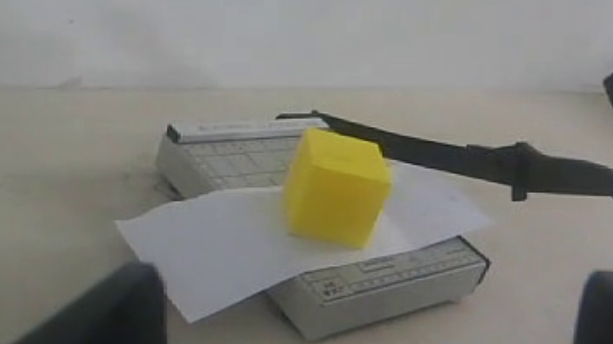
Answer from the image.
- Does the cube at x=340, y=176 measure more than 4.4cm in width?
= Yes
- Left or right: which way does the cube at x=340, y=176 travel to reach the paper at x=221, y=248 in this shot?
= left
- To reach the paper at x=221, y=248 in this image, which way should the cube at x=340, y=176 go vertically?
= down
